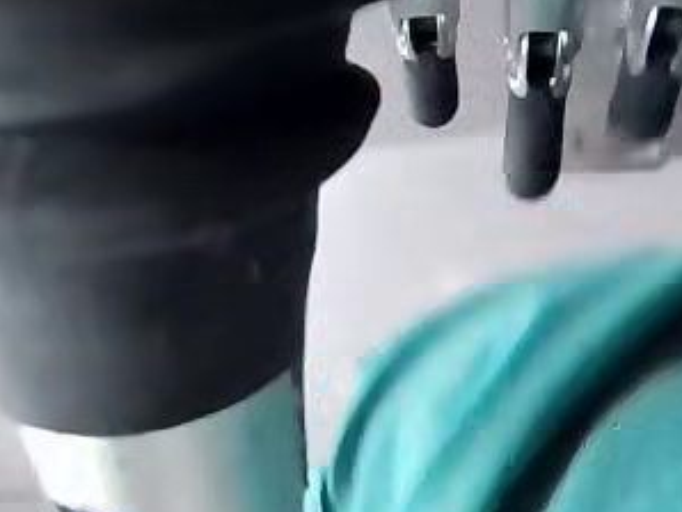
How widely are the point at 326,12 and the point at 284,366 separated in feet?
0.12

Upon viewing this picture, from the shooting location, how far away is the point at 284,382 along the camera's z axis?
0.08 metres

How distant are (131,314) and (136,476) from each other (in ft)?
0.07

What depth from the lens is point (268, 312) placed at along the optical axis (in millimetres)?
66

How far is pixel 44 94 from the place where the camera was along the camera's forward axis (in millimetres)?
50

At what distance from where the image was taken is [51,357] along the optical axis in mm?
62

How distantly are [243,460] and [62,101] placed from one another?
4.2 centimetres

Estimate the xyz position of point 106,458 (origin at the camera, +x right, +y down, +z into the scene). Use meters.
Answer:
(-0.022, 0.019, 0.069)

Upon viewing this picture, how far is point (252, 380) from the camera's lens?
0.07m

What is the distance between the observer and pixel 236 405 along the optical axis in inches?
2.79

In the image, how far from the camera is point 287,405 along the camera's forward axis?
7.8cm

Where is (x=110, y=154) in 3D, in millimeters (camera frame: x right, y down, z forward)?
(-15, -7, 51)

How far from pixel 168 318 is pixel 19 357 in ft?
0.04

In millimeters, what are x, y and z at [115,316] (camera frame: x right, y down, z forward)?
(-18, 5, 60)

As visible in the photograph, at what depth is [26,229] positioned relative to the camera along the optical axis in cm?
5.3

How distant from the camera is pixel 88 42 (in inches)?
1.84
